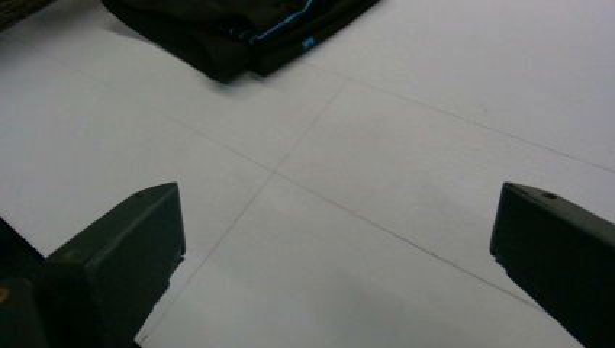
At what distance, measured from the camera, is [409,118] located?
20.8cm

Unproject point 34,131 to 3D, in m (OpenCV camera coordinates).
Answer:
(-0.199, -0.031, 0.228)

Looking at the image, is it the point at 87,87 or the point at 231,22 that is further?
the point at 87,87

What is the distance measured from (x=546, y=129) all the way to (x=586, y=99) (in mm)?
42

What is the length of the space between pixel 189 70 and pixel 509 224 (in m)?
0.24

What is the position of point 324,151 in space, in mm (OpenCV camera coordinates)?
(11, -14, 198)

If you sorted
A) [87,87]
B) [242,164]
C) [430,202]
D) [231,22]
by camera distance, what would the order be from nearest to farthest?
[430,202], [242,164], [231,22], [87,87]

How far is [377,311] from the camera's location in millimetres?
147

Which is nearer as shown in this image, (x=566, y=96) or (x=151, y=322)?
(x=151, y=322)

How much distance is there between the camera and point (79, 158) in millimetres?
211

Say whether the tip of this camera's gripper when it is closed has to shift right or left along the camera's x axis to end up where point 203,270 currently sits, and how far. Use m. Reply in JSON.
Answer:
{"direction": "left", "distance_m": 0.062}

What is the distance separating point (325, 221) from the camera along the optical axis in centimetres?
17.3

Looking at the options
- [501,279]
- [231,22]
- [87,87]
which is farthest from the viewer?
[87,87]

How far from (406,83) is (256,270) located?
0.16m

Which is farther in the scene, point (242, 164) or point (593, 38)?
point (593, 38)

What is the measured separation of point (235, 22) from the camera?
8.60 inches

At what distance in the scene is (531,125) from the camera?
198 mm

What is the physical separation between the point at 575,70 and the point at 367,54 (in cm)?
14.5

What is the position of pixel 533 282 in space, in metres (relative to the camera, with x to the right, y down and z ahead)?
(0.058, 0.028, 0.081)

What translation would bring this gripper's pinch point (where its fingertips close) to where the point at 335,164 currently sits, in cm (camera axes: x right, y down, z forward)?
(0.9, -1.2, 8.0)

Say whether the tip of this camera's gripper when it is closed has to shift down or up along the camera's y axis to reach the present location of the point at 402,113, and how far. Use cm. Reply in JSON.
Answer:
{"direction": "up", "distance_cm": 4.6}

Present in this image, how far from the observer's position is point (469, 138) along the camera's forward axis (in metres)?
0.20

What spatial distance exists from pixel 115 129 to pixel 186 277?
127mm

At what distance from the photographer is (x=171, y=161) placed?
20.3cm

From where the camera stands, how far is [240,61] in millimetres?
219

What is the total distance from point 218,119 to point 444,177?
15.2cm

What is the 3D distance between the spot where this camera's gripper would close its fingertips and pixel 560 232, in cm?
6.4
